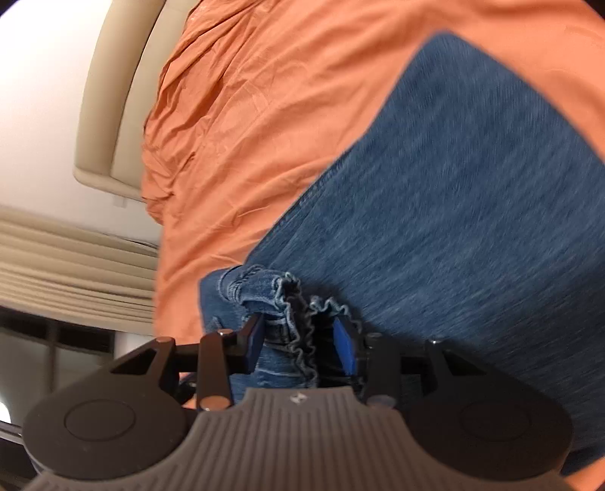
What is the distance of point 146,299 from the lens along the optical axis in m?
1.472

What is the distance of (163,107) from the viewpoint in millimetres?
770

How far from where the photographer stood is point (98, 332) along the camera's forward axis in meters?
1.476

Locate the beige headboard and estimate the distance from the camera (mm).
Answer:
[110,114], 977 mm

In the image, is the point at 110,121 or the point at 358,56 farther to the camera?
the point at 110,121

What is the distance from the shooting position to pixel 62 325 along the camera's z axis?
52.71 inches

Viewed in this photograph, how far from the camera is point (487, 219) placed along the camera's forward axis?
121 millimetres

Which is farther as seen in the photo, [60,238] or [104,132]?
[60,238]

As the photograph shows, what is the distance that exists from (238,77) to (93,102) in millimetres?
950

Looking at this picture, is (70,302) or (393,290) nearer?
(393,290)

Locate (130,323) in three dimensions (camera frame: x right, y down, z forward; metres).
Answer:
(-0.932, 0.379, 1.336)

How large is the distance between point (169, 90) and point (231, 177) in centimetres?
57.2

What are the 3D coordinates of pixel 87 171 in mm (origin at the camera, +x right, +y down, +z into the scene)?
(-1151, -457, 1172)

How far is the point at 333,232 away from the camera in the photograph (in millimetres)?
215

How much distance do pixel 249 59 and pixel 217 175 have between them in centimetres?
27.3

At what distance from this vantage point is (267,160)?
338mm

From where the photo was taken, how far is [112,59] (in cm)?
77.4

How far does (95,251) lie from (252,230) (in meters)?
1.686
